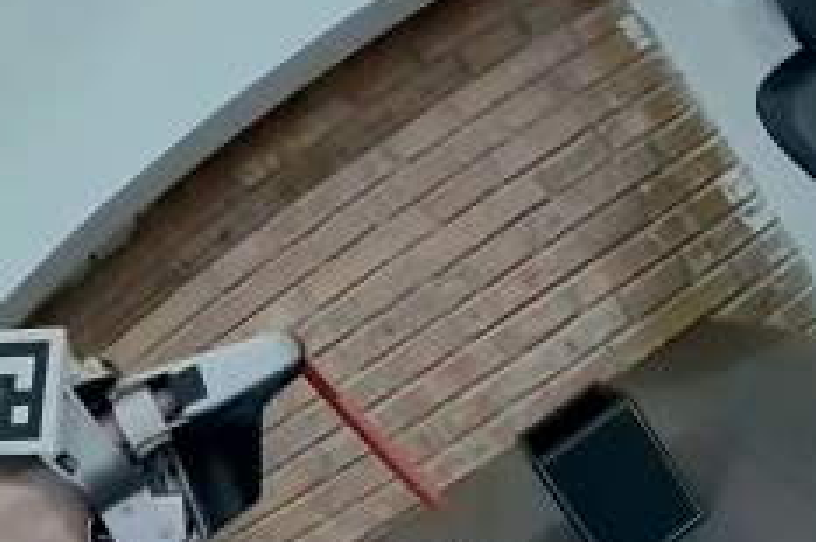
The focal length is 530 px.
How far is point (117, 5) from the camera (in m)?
0.699
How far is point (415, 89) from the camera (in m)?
0.827
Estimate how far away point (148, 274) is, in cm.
83.9
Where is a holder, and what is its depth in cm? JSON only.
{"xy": [614, 480], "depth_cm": 36.7}
